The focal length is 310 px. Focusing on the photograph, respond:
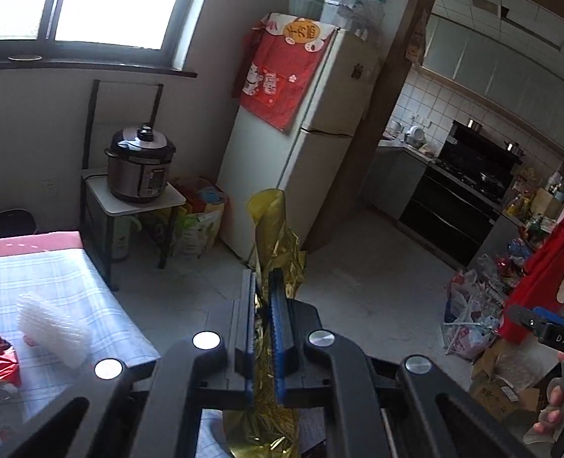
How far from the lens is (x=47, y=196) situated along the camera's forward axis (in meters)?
1.167

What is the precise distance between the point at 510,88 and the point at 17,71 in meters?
3.751

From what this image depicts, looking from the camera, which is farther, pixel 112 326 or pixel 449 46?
pixel 449 46

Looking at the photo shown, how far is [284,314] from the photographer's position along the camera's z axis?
3.73 inches

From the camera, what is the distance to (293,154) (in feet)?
4.732

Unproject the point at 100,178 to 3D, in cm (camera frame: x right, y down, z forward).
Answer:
(-81.4, -21.9, 122.3)

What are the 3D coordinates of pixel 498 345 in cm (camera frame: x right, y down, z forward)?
(136.0, 75.0, 150.4)

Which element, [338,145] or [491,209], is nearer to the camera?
[338,145]

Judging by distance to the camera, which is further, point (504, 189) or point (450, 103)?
point (450, 103)

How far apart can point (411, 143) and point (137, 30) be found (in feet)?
9.539

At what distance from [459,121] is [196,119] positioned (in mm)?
2905

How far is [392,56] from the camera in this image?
1.505 m

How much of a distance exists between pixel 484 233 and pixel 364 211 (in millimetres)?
1310

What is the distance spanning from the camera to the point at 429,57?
2.708 m

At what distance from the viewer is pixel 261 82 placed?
1455 millimetres

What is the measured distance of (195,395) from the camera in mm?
65

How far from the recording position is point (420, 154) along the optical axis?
2.889 metres

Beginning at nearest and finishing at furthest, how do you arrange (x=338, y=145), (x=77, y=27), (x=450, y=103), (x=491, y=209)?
(x=77, y=27) < (x=338, y=145) < (x=491, y=209) < (x=450, y=103)

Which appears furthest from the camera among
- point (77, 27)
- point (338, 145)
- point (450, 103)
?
point (450, 103)

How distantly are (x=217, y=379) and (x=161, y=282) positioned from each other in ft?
4.986

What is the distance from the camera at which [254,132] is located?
1564mm

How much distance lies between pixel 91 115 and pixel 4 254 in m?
0.971

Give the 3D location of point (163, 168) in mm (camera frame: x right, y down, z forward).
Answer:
(-467, -237, 1149)
